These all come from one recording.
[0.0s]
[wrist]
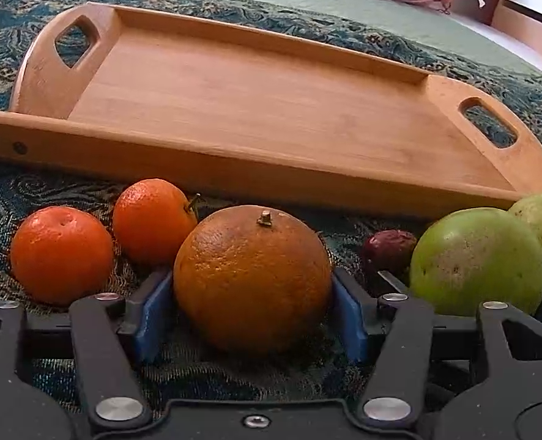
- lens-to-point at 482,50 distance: 90.8 centimetres
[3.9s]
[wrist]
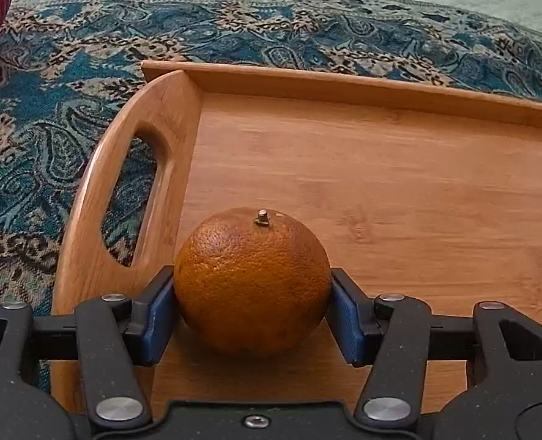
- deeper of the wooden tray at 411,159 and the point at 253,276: The wooden tray at 411,159
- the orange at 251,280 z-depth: 12.3 centimetres
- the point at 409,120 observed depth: 29.2 centimetres
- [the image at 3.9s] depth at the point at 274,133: 26.4 centimetres
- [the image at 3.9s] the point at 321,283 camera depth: 13.2 centimetres
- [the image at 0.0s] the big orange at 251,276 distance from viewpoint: 12.4 centimetres
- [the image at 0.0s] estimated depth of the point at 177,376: 13.3 centimetres
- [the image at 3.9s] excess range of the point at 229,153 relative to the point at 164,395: 10.2 centimetres
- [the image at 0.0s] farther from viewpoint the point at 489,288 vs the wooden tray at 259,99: The wooden tray at 259,99
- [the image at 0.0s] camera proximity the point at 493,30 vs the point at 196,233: The point at 196,233
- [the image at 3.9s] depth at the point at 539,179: 26.0 centimetres
